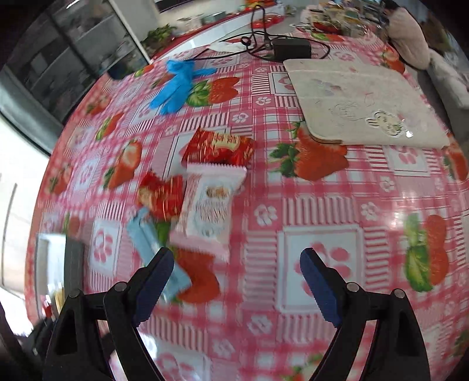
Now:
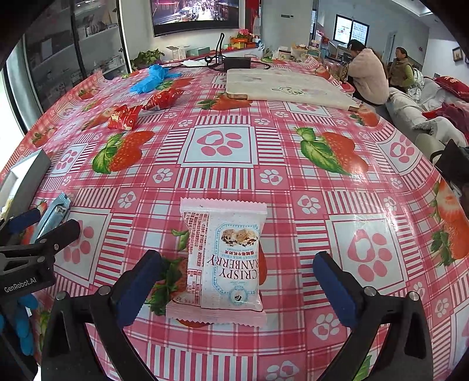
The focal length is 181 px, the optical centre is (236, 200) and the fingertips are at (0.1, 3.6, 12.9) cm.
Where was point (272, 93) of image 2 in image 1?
[370, 133]
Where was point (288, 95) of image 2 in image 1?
[389, 136]
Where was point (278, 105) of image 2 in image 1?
[378, 156]
